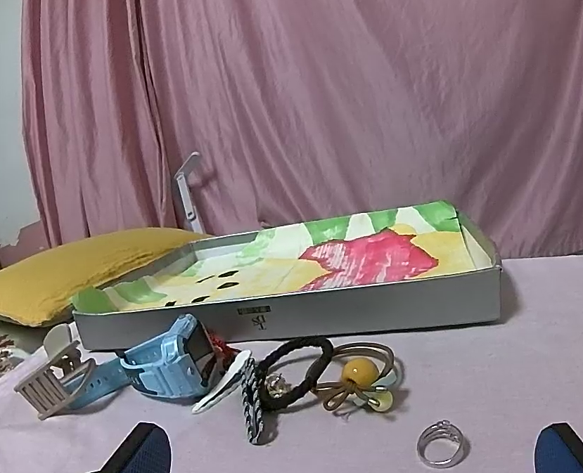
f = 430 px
The camera sees pixel (16, 183) at a depth of 207 cm.
From the viewpoint of this photo, pixel (309, 257) is 48 cm away.
From where the picture was taken, pixel (273, 113) is about 146 cm away.
Comparing how far pixel (465, 159) and pixel (342, 378) are from the camera, the farther is pixel (465, 159).
Seen from the camera, pixel (388, 367) lies at a depth of 21 cm.
Pixel (388, 367) and pixel (342, 378) are 3 cm apart.
Measured in 3D, the distance from pixel (273, 113) to pixel (465, 159) is 66 cm.
In camera coordinates, pixel (481, 469) has a depth of 14 cm.
